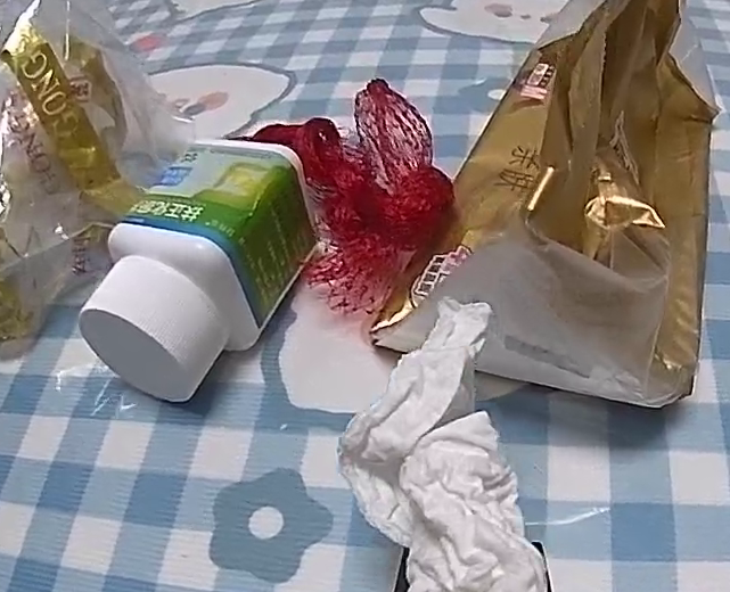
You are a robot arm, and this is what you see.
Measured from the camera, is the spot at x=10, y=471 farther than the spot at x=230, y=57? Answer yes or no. no
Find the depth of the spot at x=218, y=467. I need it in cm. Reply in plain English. From the viewpoint of this photo, the spot at x=218, y=467 is 17.2 centimetres away.
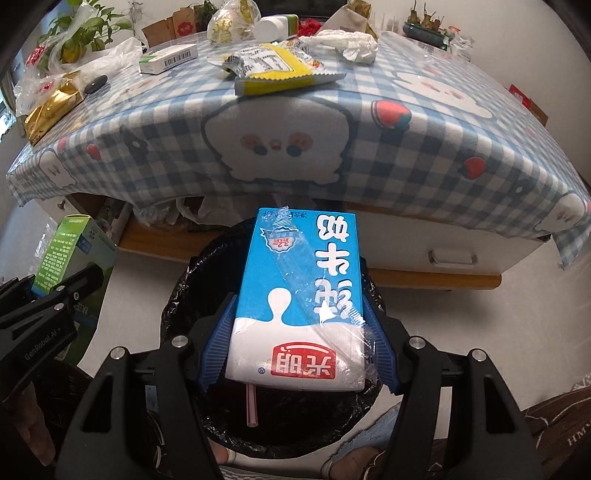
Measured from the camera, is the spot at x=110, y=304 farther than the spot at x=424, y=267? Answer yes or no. yes
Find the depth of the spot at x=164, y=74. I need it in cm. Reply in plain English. From the viewpoint of this photo, the spot at x=164, y=74 is 17.7 centimetres away.
